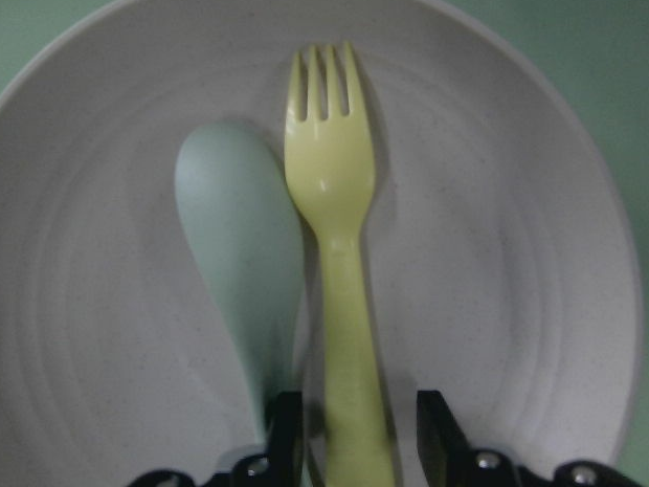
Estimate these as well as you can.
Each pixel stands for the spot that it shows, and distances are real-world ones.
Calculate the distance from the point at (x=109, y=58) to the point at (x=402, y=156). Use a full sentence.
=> The estimated distance from the point at (x=402, y=156) to the point at (x=109, y=58) is 8.9 cm.
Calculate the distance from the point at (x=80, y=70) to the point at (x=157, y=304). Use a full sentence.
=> The estimated distance from the point at (x=157, y=304) to the point at (x=80, y=70) is 7.3 cm.
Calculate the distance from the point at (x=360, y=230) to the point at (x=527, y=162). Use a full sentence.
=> The estimated distance from the point at (x=527, y=162) to the point at (x=360, y=230) is 5.3 cm.
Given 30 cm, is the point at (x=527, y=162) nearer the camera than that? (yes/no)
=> yes
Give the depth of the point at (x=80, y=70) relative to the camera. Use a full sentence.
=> Looking through the camera, the point at (x=80, y=70) is about 13.3 cm away.
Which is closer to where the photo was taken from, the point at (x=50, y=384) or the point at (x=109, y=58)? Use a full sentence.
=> Out of the point at (x=50, y=384) and the point at (x=109, y=58), closest to the camera is the point at (x=109, y=58).
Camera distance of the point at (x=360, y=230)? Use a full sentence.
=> By my estimate, the point at (x=360, y=230) is 15.4 cm from the camera.
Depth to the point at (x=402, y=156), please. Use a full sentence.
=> From the lens, the point at (x=402, y=156) is about 15.2 cm away.
